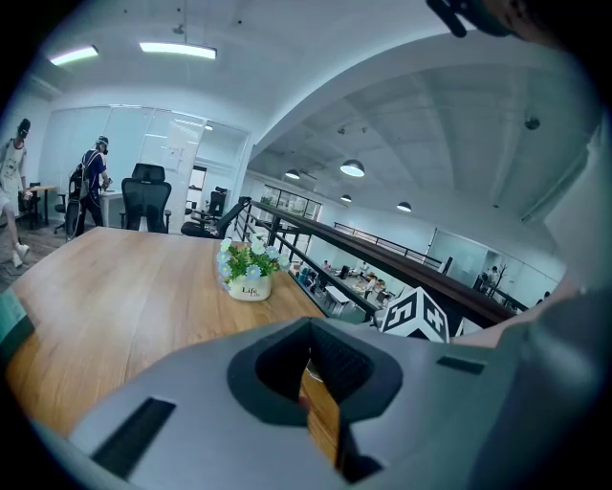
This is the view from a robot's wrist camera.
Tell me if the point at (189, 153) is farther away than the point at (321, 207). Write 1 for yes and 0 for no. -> 0
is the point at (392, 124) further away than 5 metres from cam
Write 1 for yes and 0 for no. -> 0
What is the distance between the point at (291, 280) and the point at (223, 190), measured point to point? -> It comes to 3.81 metres.
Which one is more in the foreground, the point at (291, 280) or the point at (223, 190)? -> Going with the point at (291, 280).
